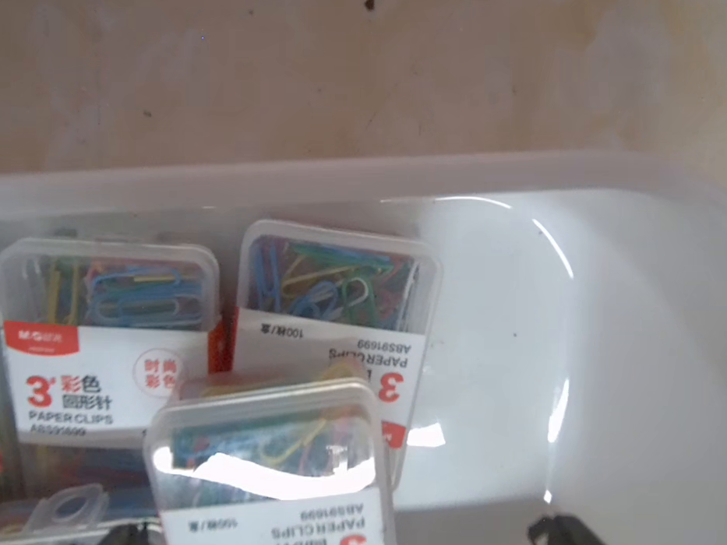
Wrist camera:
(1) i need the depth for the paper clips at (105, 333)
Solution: 0.126 metres
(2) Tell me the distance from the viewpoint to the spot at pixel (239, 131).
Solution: 0.143 metres
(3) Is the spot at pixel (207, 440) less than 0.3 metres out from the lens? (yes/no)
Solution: Yes
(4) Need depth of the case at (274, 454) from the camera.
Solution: 0.118 metres
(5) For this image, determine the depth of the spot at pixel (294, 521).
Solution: 0.119 metres
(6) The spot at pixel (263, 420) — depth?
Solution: 0.120 metres
